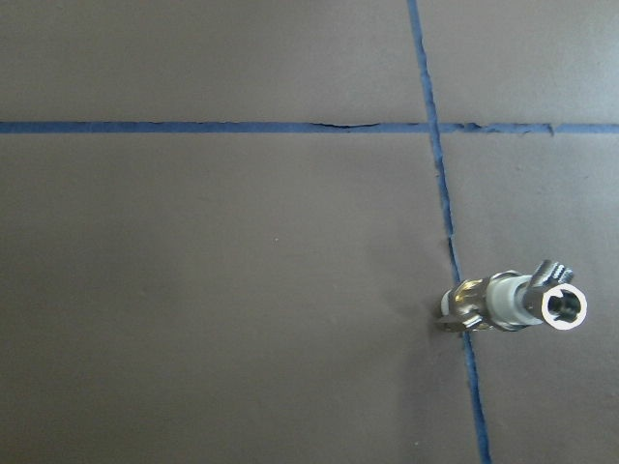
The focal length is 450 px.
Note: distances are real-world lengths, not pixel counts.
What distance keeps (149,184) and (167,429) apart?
0.614ft

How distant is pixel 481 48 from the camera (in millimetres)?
449

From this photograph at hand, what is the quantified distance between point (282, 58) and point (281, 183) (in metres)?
0.118

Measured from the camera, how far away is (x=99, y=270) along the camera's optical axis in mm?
341

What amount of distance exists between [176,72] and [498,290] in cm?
31.0

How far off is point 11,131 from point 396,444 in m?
0.388

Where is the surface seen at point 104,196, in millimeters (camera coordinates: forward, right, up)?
(353, -161, 30)

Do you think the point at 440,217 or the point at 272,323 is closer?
the point at 272,323

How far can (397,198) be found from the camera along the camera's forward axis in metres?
0.398

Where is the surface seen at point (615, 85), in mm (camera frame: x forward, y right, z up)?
(471, 322, 157)

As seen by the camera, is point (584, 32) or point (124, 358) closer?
point (124, 358)

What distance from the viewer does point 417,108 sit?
42.1cm

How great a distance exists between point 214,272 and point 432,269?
0.185m

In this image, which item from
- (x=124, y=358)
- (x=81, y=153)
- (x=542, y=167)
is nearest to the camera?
(x=124, y=358)

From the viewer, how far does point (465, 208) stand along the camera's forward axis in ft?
1.341

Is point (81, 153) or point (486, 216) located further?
point (486, 216)

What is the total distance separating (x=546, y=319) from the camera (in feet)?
0.878

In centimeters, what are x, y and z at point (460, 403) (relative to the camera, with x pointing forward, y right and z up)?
(37.0, 12.4, -13.9)

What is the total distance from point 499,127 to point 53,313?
16.43 inches

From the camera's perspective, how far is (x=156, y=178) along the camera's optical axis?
0.363 metres

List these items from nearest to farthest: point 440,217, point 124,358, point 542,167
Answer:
point 124,358 < point 440,217 < point 542,167

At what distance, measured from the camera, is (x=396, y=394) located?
0.362 metres

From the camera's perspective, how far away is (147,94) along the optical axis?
0.376 m
